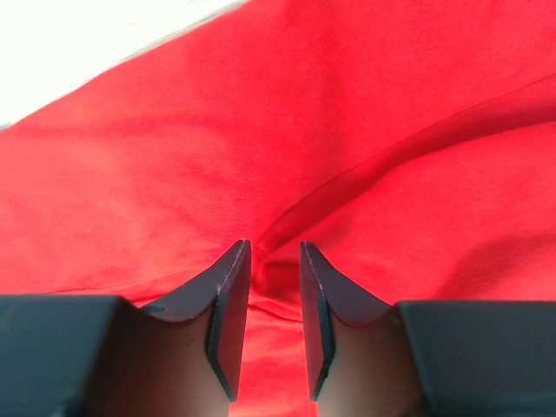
Between the spot at pixel (419,191) and the spot at pixel (209,179), what's closest to the camera?
The spot at pixel (419,191).
Depth order question: does the spot at pixel (16,258) come after the spot at pixel (61,104) going away from the camera?
Yes.
The spot at pixel (129,45) further away than the spot at pixel (47,256)?
No.
Compute the depth of the spot at pixel (347,168) in camera coordinates. Roughly is fine. Say it as you would aloud.
Fifteen centimetres.
The spot at pixel (347,168) to the spot at pixel (129,45), how far? Roughly is fine. Say it as you would aloud.
Twelve centimetres.
